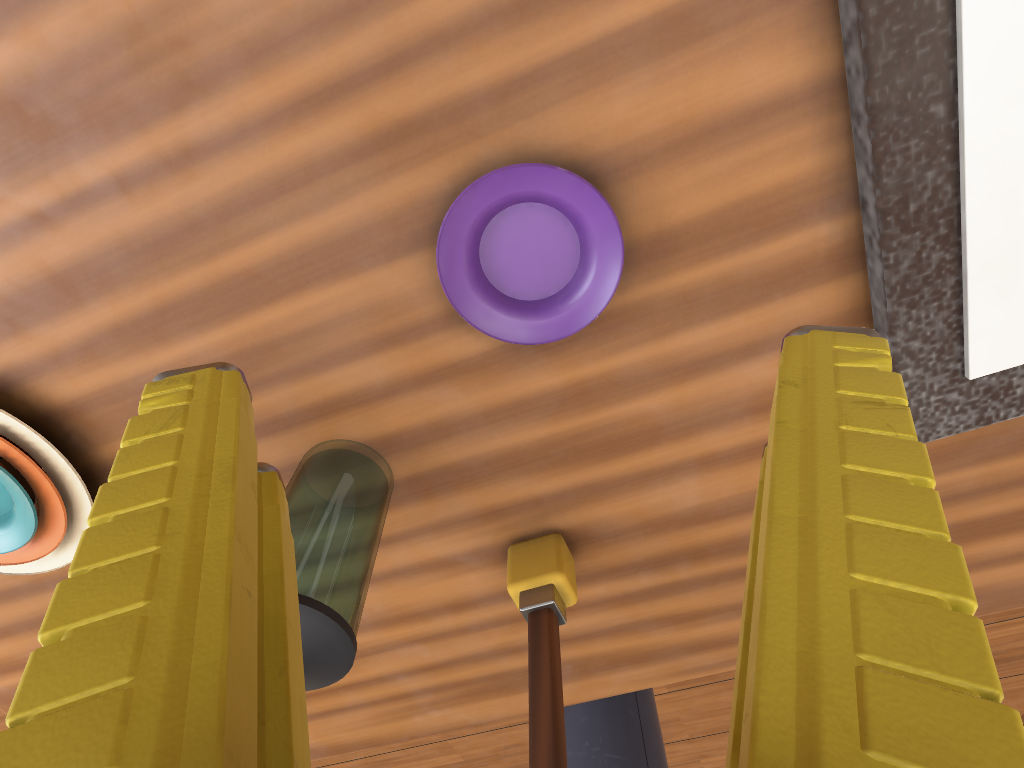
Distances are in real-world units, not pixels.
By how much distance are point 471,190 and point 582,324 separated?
9.5 cm

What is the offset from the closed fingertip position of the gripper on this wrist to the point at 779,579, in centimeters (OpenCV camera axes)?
(3.3, 1.6, -7.3)

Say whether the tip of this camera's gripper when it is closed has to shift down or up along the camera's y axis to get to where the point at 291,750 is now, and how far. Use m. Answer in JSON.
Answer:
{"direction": "down", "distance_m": 0.047}

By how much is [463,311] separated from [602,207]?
9.3 cm

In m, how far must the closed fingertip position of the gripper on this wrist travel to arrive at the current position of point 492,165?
0.201

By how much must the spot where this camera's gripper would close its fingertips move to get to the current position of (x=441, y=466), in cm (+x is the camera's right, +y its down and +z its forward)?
(-4.9, 4.9, 26.2)

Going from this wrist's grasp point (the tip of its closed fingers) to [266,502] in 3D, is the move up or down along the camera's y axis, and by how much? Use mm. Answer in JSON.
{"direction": "down", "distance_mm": 19}

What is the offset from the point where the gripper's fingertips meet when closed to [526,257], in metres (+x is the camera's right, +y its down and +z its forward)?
(0.008, -0.079, 0.178)

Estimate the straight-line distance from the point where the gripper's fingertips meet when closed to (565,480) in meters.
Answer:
0.276

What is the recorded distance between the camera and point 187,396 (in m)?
0.123

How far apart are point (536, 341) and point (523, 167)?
0.096 m

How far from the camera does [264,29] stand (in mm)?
275

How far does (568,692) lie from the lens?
545 millimetres

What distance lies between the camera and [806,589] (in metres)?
0.071

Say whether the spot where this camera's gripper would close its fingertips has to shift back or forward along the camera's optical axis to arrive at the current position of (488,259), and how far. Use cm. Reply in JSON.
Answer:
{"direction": "forward", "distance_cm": 17.9}

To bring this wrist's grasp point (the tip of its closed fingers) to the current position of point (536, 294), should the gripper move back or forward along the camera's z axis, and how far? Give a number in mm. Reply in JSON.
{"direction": "forward", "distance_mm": 190}

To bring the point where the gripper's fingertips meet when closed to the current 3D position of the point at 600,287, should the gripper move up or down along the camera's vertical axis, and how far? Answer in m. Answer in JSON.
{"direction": "up", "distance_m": 0.062}

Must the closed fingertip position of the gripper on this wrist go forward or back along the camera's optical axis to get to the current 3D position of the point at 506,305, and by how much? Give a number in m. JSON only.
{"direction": "forward", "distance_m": 0.187}

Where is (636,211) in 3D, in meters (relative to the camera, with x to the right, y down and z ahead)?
(0.067, -0.093, 0.316)

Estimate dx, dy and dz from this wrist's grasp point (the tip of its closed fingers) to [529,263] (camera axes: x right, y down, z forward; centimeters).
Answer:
(1.0, -7.6, 18.0)
